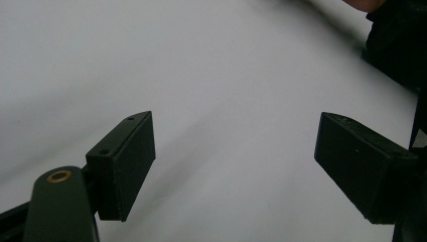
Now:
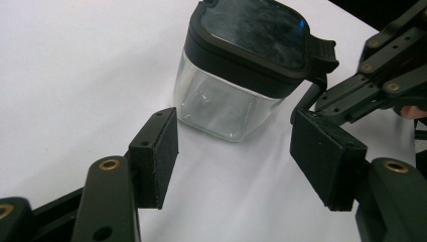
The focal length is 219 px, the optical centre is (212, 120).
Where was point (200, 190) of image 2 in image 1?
[185, 125]
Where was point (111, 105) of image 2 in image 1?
[117, 44]
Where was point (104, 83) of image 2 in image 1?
[114, 26]
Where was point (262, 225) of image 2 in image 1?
[238, 166]
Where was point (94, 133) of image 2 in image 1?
[97, 63]
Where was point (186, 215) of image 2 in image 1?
[168, 142]
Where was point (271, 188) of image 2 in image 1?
[253, 139]
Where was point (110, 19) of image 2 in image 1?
out of view
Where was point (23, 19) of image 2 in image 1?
out of view
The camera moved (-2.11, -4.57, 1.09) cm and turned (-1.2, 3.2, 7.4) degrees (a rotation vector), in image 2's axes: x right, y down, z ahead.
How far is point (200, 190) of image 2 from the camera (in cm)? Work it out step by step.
In image 1: (185, 125)
Lens distortion: small
Without the rotation = (185, 125) rotated by (1.2, -3.2, -7.4) degrees = (173, 125)
Disparity in y = 125 - 190 = -65 px
Pixels from centre = 125 - 120 = 5 px
Depth = (focal length * move down - pixels from centre * move ahead) / disparity = (219 * (-4.57) - 5 * 1.09) / (-65) = (-1000.83 - 5.45) / (-65) = -1006.28 / (-65) = 15.5 cm
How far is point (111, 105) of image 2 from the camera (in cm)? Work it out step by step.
In image 1: (117, 44)
Lens distortion: small
Without the rotation = (117, 44) rotated by (1.2, -3.2, -7.4) degrees = (92, 51)
Disparity in y = 51 - 105 = -54 px
Pixels from centre = 51 - 120 = -69 px
Depth = (focal length * move down - pixels from centre * move ahead) / disparity = (219 * (-4.57) - (-69) * 1.09) / (-54) = (-1000.83 - (-75.21)) / (-54) = -925.62 / (-54) = 17.1 cm
